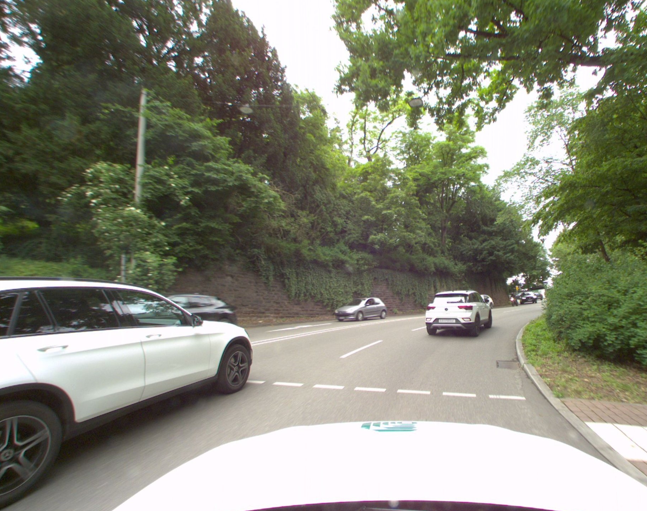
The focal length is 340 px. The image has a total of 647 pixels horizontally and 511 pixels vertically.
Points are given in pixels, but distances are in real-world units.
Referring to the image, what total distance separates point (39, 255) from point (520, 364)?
20993mm

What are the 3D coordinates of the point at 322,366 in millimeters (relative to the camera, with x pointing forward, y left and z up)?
(6927, -15, -2228)

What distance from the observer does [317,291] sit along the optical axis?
23333 millimetres

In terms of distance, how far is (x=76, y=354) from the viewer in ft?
10.9

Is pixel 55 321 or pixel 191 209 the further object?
pixel 191 209

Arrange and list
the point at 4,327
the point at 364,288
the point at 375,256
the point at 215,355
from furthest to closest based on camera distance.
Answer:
the point at 375,256 → the point at 364,288 → the point at 215,355 → the point at 4,327

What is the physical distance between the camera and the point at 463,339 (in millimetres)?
10140

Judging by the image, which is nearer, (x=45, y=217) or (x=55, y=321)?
(x=55, y=321)

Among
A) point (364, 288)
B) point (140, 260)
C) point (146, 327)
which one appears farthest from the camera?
point (364, 288)

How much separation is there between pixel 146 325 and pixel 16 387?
1.29 metres

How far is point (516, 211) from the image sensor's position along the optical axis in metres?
21.3

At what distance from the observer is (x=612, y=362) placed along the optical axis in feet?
18.2

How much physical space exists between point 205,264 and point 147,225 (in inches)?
127

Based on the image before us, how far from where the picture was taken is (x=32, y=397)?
2.96m

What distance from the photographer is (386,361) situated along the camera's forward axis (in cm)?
738

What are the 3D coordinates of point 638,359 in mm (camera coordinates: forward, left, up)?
(5137, -5635, -1798)

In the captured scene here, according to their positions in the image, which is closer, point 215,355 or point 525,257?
point 215,355

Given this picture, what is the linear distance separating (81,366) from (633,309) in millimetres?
7898

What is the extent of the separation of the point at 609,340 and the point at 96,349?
776cm

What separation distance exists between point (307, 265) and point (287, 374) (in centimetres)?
1668

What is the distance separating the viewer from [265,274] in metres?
20.7

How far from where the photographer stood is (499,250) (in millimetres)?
34056

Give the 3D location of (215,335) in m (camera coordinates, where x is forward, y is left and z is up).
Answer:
(5.09, 1.47, -1.13)
